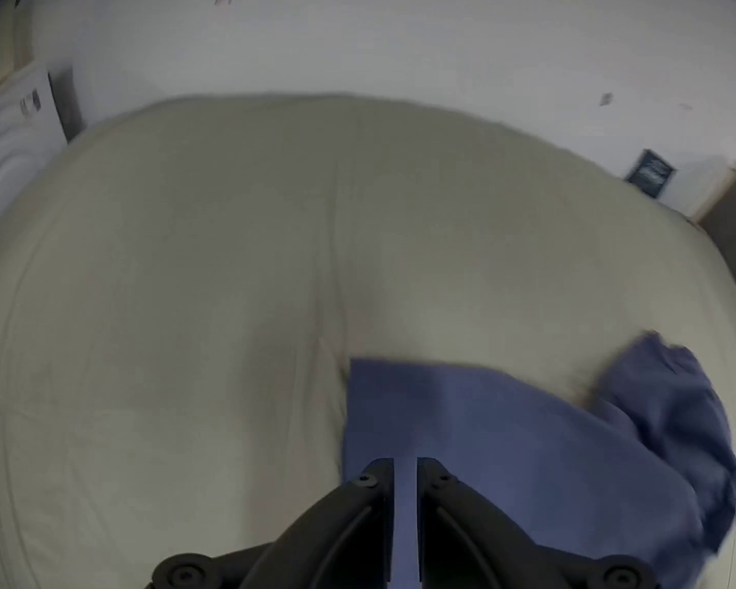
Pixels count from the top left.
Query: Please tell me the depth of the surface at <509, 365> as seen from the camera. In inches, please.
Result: ~7.9 in
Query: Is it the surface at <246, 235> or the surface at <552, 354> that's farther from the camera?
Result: the surface at <246, 235>
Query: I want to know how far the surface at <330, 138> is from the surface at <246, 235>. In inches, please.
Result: ~8.9 in
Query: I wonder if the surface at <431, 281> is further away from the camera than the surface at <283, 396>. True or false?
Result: true
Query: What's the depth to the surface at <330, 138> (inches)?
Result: ~15.5 in
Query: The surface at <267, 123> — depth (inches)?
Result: ~16.8 in
